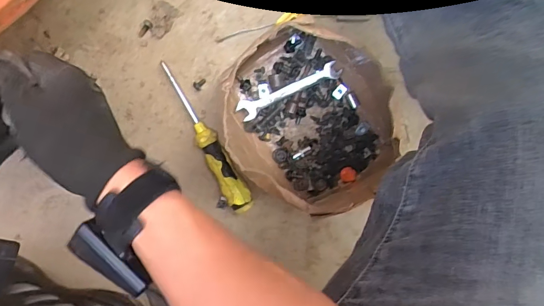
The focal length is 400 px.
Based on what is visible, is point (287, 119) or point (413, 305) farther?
point (287, 119)

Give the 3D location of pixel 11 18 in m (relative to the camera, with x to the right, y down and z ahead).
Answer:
(-0.205, -0.106, 0.314)

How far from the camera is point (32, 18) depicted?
48.2 centimetres

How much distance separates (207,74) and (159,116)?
80 millimetres

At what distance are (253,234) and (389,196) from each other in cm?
27.3

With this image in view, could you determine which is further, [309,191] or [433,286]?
[309,191]

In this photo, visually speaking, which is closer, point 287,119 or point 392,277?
point 392,277

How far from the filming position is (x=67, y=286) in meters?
0.525

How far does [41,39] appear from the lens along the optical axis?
1.592 ft

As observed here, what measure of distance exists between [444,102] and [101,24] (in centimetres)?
41.0

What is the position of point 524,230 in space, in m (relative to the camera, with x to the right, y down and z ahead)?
(0.129, 0.039, 0.204)

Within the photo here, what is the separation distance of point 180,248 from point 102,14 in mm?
353

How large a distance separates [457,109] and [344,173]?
261 millimetres

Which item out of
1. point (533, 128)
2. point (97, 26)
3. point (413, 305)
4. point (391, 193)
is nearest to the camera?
point (533, 128)

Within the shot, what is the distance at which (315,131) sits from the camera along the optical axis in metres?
0.501

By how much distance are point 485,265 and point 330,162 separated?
295mm

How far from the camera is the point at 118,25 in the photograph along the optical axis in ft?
1.589

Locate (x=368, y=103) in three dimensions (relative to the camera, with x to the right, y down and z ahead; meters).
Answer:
(0.116, -0.059, 0.480)

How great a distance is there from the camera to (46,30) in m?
0.483

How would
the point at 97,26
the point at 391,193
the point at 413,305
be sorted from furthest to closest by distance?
1. the point at 97,26
2. the point at 391,193
3. the point at 413,305

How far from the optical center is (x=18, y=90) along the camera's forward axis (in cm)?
28.1

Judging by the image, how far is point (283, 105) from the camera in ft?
1.577

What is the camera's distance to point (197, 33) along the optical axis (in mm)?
486
